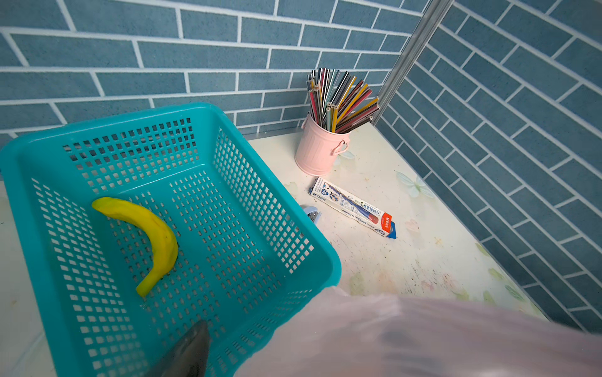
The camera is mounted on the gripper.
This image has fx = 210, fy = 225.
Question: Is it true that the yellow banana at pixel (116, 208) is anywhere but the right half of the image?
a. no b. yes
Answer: b

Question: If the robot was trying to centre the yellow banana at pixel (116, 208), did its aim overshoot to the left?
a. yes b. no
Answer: b

